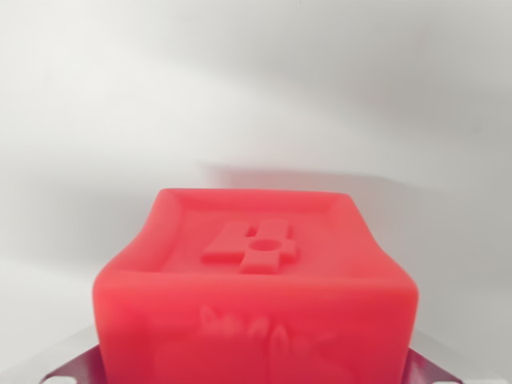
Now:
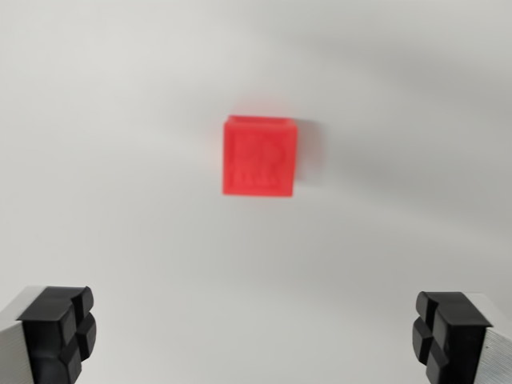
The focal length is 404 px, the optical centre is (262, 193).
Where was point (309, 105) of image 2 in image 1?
[381, 140]
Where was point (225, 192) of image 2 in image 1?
out of view
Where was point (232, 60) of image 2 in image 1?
[187, 28]
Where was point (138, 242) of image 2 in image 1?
out of view
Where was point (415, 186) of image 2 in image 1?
out of view
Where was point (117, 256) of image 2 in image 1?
out of view
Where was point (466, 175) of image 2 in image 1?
out of view
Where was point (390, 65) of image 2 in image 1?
out of view
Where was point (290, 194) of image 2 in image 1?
out of view
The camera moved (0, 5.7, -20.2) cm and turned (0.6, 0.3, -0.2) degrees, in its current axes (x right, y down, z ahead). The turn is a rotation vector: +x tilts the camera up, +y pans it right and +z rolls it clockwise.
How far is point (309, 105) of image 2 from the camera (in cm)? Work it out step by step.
Match in image 1: (381, 140)
Lens distortion: small
Without the rotation = (381, 140) rotated by (-0.6, -0.3, 0.2) degrees = (379, 145)
Parallax in x = 379 − 309 = 70 px
Pixels from centre = 379 − 262 = 117 px
Depth = (focal length × move right − pixels from centre × move ahead) ÷ parallax = (404 × 0 − 117 × (-20.2)) ÷ 70 = (0 − (-2363.4)) ÷ 70 = 2363.4 ÷ 70 = 33.8 cm
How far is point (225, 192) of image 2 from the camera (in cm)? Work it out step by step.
Match in image 1: out of view, so can't triangulate
Estimated depth ≈ 30.8 cm
